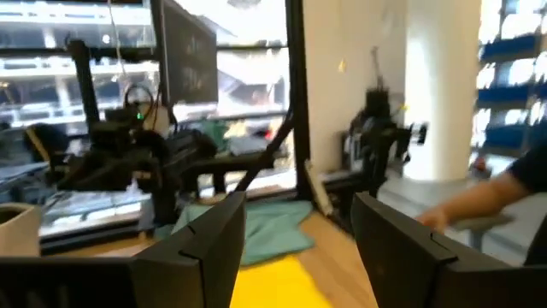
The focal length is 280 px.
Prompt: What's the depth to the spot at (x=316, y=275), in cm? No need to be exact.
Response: 45 centimeters

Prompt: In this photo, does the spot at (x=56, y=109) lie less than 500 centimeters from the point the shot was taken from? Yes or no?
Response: yes

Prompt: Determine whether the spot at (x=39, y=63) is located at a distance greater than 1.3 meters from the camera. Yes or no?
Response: yes

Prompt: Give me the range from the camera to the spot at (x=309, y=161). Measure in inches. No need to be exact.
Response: 29 inches

